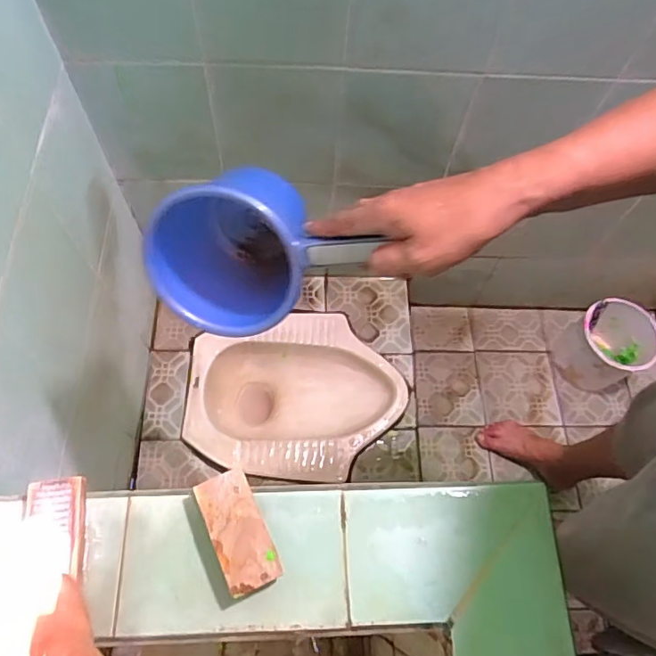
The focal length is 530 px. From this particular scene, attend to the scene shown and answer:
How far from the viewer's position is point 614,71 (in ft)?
2.54

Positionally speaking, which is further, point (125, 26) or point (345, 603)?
point (125, 26)

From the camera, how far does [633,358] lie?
1.38 m

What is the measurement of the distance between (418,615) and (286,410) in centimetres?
83.4

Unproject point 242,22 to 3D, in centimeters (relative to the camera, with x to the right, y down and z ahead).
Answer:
(-11.6, -41.6, 71.3)

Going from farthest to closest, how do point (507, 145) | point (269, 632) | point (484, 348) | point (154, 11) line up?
point (484, 348), point (507, 145), point (154, 11), point (269, 632)

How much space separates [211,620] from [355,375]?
0.83 meters

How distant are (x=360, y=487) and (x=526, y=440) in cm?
91.8

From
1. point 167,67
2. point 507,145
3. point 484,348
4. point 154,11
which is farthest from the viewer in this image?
point 484,348

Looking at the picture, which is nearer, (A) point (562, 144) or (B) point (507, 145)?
(A) point (562, 144)

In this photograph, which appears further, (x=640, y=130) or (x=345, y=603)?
(x=345, y=603)

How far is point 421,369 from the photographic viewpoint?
1422 millimetres

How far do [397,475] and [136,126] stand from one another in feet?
2.85

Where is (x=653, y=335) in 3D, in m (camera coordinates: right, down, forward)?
(0.814, 0.019, 1.331)

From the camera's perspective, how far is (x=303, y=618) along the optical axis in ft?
1.55

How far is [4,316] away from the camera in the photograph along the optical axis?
2.151 ft

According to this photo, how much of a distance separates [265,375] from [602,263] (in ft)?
2.96

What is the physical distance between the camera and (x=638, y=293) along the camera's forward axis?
1.45m

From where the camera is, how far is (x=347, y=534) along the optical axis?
508mm

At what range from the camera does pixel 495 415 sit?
138.4cm

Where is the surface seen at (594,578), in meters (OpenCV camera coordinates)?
(0.343, 0.323, 0.690)

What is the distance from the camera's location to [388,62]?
0.76 meters

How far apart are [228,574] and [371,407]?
0.85m
